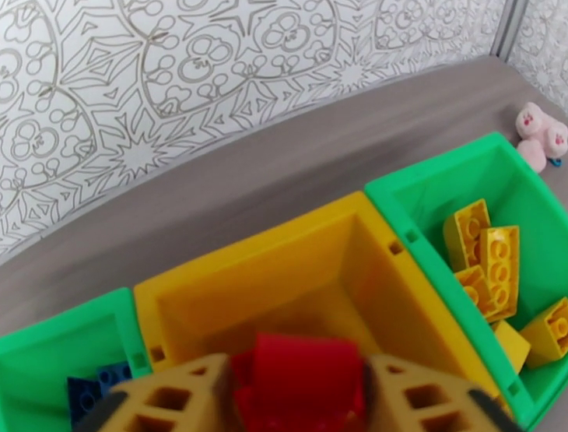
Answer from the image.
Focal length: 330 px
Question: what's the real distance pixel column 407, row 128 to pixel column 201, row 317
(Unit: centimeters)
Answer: 25.4 centimeters.

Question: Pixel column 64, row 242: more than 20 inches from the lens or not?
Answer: No.

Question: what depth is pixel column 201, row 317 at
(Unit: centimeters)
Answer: 16.4 centimeters.

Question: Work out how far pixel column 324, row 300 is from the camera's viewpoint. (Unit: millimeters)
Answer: 204 millimeters.

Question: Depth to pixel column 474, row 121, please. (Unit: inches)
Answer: 12.1 inches.

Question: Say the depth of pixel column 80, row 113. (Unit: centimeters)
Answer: 21.3 centimeters.

